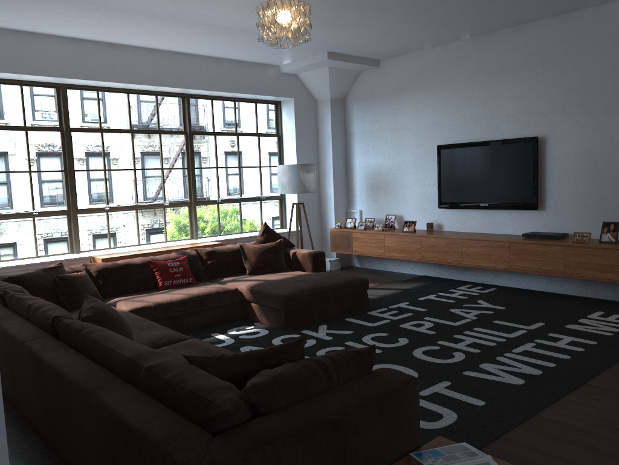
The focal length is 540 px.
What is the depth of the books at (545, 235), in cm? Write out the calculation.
Opposite edges: (521, 234), (567, 236)
True span ~ 50.5 cm
Span in the image = sqrt((567 - 521)**2 + (236 - 234)**2) = 46 px
Distance from the camera = focal length * true span / span in the image = 540 * 50.5 / 46 = 592.8 cm
